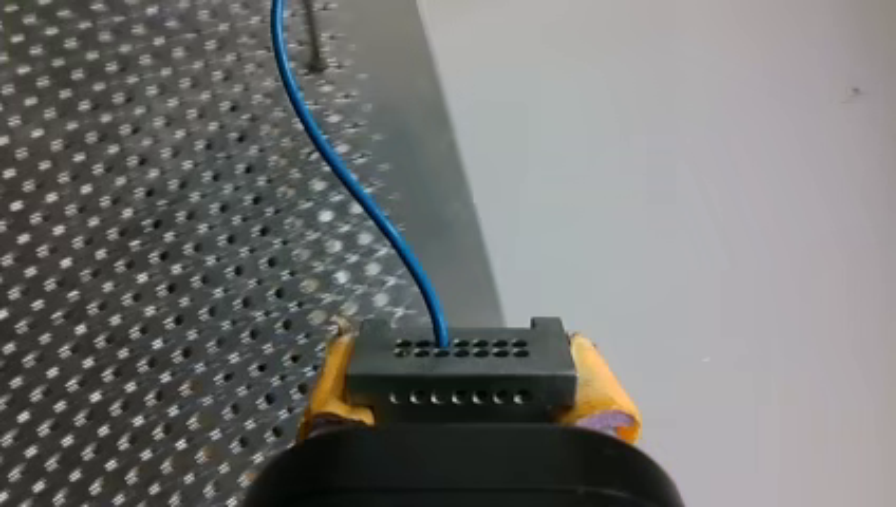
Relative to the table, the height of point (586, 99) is 0 millimeters.
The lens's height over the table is 399 millimeters.
